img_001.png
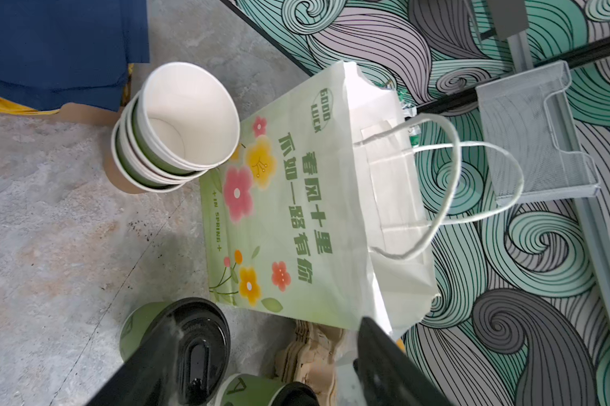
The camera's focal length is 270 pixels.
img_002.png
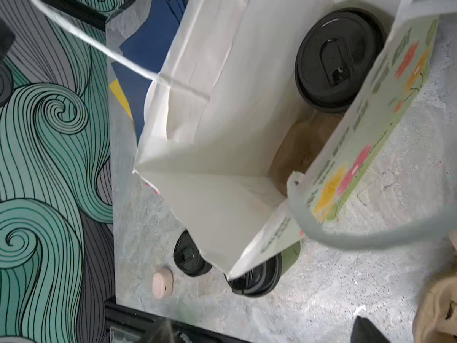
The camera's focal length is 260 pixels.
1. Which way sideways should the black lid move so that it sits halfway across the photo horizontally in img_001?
Right
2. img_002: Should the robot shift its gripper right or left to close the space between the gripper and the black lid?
Right
